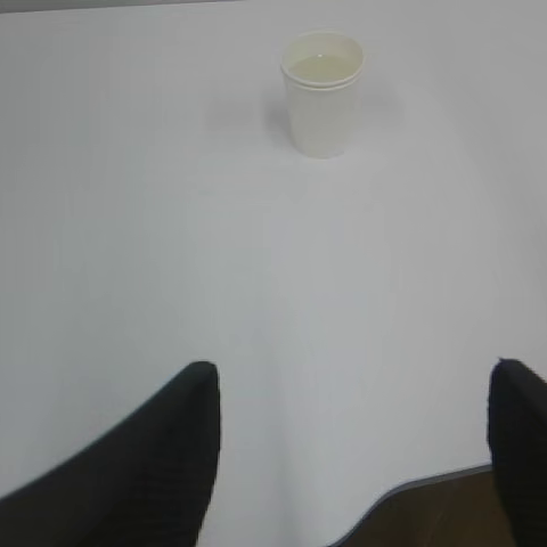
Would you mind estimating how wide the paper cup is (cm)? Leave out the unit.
5.6

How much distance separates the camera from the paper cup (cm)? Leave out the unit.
43.9

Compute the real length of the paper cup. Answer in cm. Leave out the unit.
10.5

